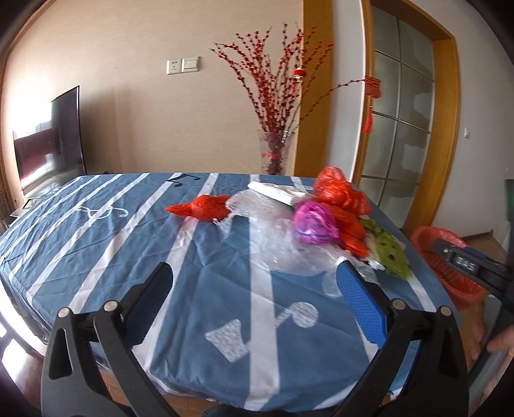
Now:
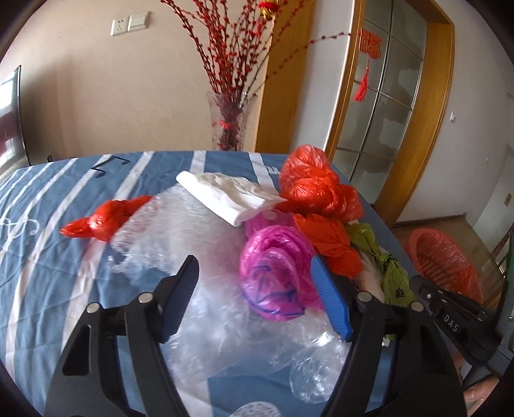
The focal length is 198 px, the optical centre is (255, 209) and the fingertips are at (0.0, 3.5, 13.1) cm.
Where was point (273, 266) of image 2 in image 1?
[311, 217]
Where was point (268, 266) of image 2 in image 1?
[308, 217]
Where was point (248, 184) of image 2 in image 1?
[294, 189]
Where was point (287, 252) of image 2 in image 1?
[319, 213]
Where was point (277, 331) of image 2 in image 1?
[314, 257]
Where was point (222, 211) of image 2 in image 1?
[281, 198]
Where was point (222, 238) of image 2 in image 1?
[281, 212]
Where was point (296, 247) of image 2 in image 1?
[323, 211]
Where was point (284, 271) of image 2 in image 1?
[317, 219]
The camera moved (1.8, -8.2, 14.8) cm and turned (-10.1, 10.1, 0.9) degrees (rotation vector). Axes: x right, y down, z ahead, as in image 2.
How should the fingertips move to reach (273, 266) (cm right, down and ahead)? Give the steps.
Match in image 1: (311, 217)
Lens distortion: small
Without the rotation = (311, 217) rotated by (10.1, -10.1, -0.9) degrees = (275, 182)
Parallax in y = 182 - 266 = -84 px
Pixels from centre = 182 - 209 = -27 px
Depth = (focal length * move down - pixels from centre * move ahead) / parallax = (198 * (-8.2) - (-27) * 14.8) / (-84) = (-1623.6 - (-399.6)) / (-84) = -1224 / (-84) = 14.6 cm
Right of the camera ≈ 1.4 cm
Down from the camera ≈ 4.3 cm
Offset = (right, down, depth) - fingertips = (1.4, 4.3, 14.6) - (0.0, 3.5, 13.1) = (1.4, 0.8, 1.5) cm
Between the fingers? maybe
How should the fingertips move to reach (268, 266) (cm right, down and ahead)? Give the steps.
Match in image 1: (308, 217)
Lens distortion: small
Without the rotation = (308, 217) rotated by (10.1, -10.1, -0.9) degrees = (272, 182)
Parallax in y = 182 - 266 = -84 px
Pixels from centre = 182 - 209 = -27 px
Depth = (focal length * move down - pixels from centre * move ahead) / parallax = (198 * (-8.2) - (-27) * 14.8) / (-84) = (-1623.6 - (-399.6)) / (-84) = -1224 / (-84) = 14.6 cm
Right of the camera = (x - centre x) * depth / focal length = (268 - 255) * 14.6 / 198 = 1.0 cm
Down from the camera = (y - centre y) * depth / focal length = (266 - 209) * 14.6 / 198 = 4.2 cm
Offset = (right, down, depth) - fingertips = (1.0, 4.2, 14.6) - (0.0, 3.5, 13.1) = (1.0, 0.7, 1.5) cm
Between the fingers? maybe
